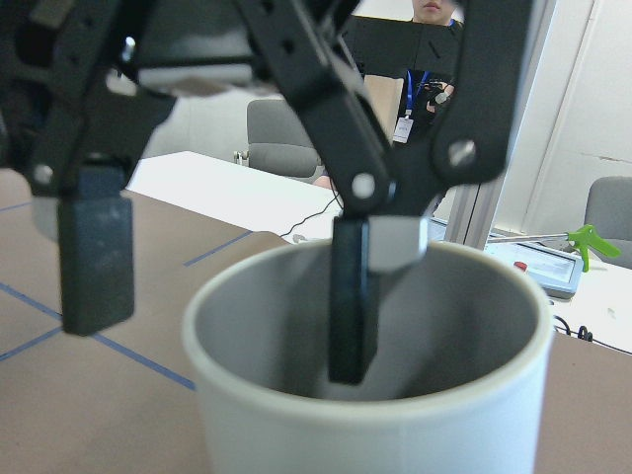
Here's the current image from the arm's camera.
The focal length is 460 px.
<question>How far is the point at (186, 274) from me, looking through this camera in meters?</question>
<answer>0.719</answer>
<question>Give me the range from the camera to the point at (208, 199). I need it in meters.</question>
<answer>1.332</answer>
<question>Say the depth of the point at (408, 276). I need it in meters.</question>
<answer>0.152</answer>
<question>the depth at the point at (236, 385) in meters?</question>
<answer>0.094</answer>
